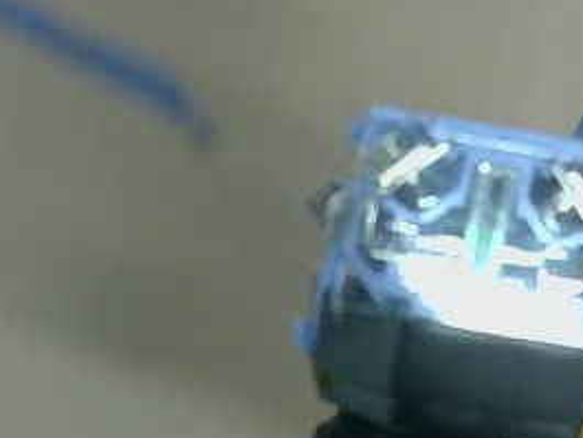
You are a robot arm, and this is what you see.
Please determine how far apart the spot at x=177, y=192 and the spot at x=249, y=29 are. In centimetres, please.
Estimated: 5.5 cm.
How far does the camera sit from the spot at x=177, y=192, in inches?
Depth: 11.8 in.
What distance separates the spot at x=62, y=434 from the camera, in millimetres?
Roughly 284 mm from the viewpoint.
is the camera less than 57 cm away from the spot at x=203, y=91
Yes
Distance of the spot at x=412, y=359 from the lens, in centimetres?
I'd estimate 12.6 cm.
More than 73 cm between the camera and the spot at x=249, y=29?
No
